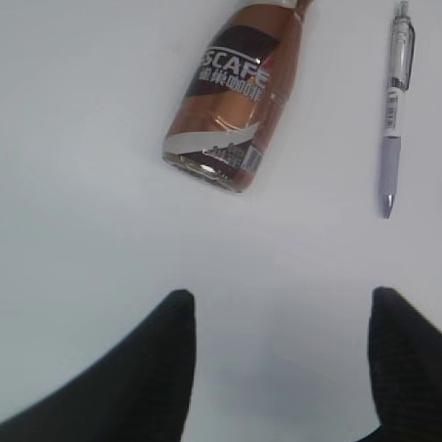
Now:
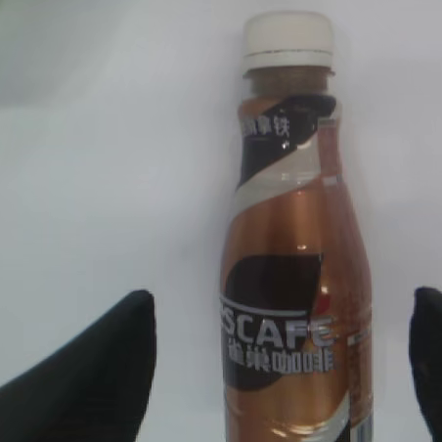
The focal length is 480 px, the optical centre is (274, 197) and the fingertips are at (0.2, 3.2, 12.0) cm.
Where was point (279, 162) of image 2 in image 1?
out of view
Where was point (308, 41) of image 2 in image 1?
out of view
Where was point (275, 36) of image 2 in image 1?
out of view
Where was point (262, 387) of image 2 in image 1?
[214, 93]
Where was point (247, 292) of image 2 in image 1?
[231, 41]
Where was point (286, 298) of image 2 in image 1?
[251, 50]
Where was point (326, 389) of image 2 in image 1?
[249, 110]
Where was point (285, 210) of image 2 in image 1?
[271, 13]
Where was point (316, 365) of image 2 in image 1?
[250, 94]
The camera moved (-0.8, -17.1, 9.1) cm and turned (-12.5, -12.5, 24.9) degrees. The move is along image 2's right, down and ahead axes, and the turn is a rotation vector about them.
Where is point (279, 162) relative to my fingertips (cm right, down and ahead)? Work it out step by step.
Same point in image 1: out of view, so can't triangulate
Depth ≈ 16.4 cm
Right of the camera = (x - centre x) * depth / focal length = (279 - 274) * 16.4 / 480 = 0.2 cm
Down from the camera = (y - centre y) * depth / focal length = (162 - 197) * 16.4 / 480 = -1.2 cm
Offset = (right, down, depth) - fingertips = (0.2, -1.2, 16.4) - (0.2, 3.2, 12.0) = (0.0, -4.4, 4.4) cm
Between the fingers? no
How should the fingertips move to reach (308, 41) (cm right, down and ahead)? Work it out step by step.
Same point in image 1: out of view, so can't triangulate
Depth ≈ 16.1 cm
Right of the camera = (x - centre x) * depth / focal length = (308 - 274) * 16.1 / 480 = 1.1 cm
Down from the camera = (y - centre y) * depth / focal length = (41 - 197) * 16.1 / 480 = -5.2 cm
Offset = (right, down, depth) - fingertips = (1.1, -5.2, 16.1) - (0.2, 3.2, 12.0) = (0.9, -8.4, 4.1) cm
Between the fingers? no
